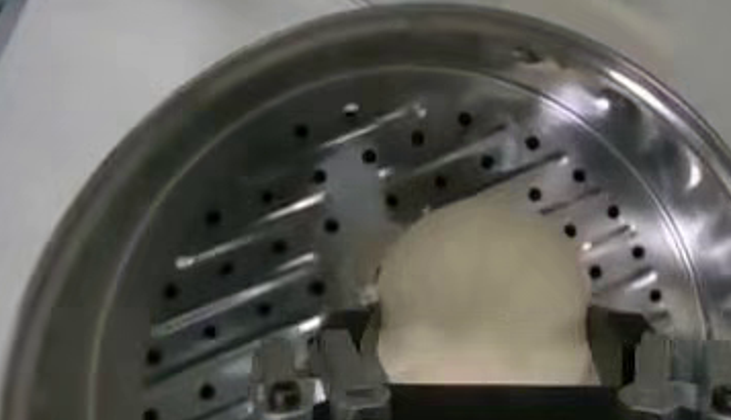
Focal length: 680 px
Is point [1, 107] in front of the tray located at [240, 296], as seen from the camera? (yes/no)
no
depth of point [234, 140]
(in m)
0.303 m.
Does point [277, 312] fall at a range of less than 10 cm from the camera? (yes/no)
no
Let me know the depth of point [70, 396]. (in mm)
Around 275 mm.
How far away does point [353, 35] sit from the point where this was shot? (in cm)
About 25.2 cm.
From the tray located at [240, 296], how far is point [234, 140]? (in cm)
Straight line: 6.8 cm.
